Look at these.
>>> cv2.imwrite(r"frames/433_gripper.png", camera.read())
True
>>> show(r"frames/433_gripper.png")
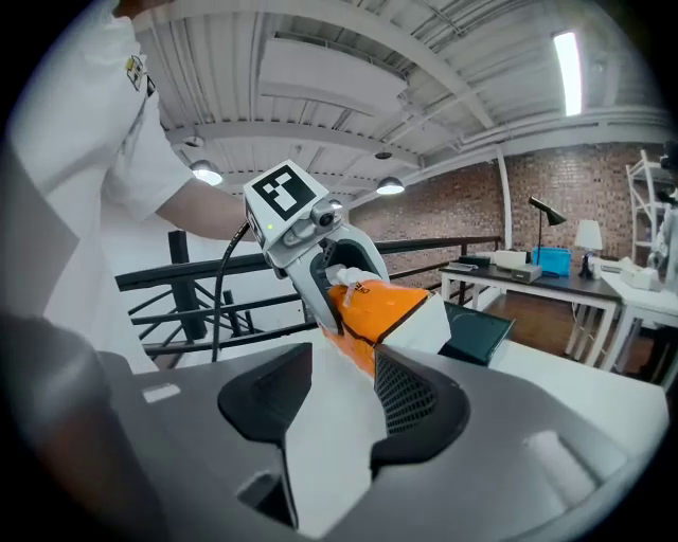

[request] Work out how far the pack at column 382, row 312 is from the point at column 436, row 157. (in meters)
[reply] 4.0
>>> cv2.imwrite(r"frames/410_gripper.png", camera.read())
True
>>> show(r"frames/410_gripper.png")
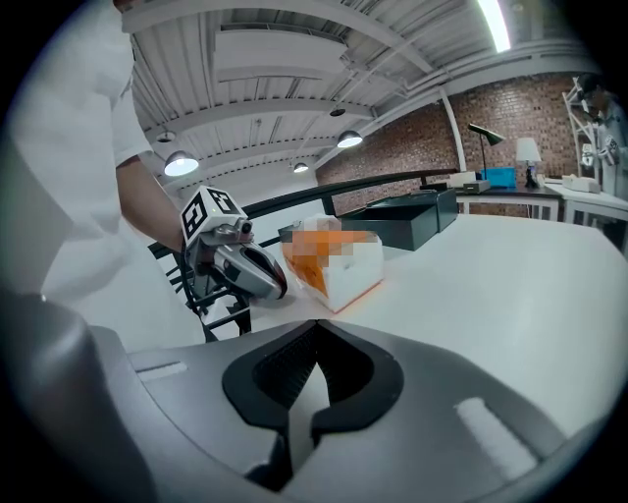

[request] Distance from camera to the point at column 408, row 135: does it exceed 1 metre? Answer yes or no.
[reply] Yes.
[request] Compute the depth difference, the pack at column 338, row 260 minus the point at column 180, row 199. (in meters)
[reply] -3.3
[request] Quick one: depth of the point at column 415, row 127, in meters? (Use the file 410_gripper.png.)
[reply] 2.3
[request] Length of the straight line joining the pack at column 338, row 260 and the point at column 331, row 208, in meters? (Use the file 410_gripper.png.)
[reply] 0.9
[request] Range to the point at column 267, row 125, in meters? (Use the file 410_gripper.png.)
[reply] 2.5
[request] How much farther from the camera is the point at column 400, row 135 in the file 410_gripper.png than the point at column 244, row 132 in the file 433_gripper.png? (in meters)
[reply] 1.0
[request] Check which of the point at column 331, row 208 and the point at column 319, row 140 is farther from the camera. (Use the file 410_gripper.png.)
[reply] point at column 319, row 140
